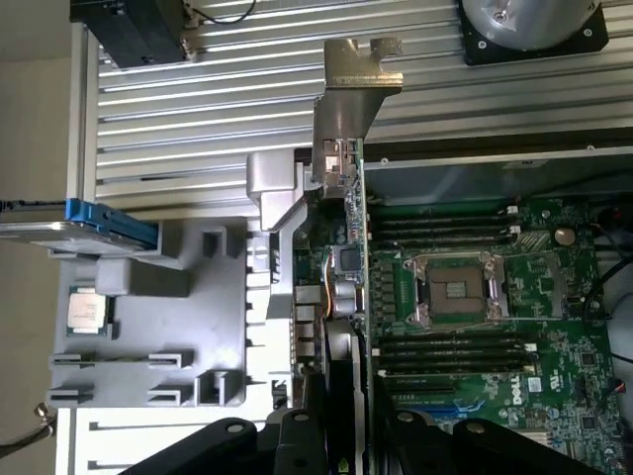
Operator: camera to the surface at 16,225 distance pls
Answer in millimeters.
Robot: ~302 mm.
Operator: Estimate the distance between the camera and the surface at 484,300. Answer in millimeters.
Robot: ~390 mm.
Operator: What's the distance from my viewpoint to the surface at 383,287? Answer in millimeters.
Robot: ~398 mm.
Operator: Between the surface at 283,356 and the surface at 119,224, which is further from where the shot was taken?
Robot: The surface at 119,224.
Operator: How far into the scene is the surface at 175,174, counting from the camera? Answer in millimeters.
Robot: ~468 mm.
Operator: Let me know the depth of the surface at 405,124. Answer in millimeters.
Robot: ~452 mm.
